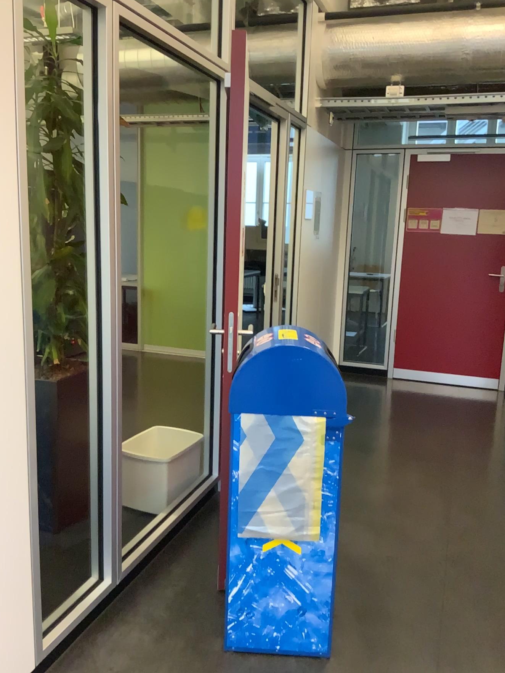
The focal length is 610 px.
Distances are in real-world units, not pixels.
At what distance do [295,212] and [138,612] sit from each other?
9.88 ft

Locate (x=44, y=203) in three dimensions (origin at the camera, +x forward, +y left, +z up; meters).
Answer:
(2.80, 0.96, 0.61)

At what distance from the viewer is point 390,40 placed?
4208 mm

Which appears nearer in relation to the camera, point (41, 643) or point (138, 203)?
point (41, 643)

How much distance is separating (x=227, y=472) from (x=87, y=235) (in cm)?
118

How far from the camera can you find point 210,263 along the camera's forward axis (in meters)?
3.07

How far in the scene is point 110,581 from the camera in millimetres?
2272

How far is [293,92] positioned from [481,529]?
10.2 ft

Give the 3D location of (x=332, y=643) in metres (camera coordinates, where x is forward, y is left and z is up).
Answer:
(2.16, -0.28, -1.08)

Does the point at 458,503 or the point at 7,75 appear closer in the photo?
the point at 7,75

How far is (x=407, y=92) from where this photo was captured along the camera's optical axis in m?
4.34

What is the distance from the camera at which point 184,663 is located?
203 cm

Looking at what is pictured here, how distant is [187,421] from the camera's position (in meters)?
3.19

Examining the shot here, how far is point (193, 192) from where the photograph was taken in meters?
2.98

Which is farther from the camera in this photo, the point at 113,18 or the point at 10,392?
the point at 113,18

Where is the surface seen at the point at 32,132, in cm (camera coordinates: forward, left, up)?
(270, 98, 91)

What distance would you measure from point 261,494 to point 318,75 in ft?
11.3

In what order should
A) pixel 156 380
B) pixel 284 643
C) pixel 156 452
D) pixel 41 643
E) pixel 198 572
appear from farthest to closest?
pixel 156 380, pixel 156 452, pixel 198 572, pixel 284 643, pixel 41 643

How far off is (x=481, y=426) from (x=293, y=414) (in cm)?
305

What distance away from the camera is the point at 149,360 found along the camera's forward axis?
2.96 m

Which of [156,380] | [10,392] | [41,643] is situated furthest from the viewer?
[156,380]

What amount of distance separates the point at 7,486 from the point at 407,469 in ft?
8.59

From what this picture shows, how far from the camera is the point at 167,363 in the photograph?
302 cm
